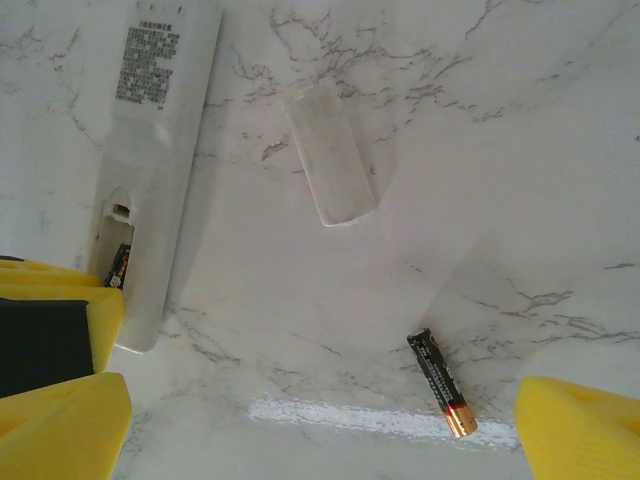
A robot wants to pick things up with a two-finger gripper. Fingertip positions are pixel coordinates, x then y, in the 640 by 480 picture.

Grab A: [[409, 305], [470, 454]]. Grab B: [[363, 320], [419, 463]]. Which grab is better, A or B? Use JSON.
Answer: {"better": "A", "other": "misses"}

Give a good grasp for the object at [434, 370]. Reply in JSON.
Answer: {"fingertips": [[407, 390], [480, 364]]}

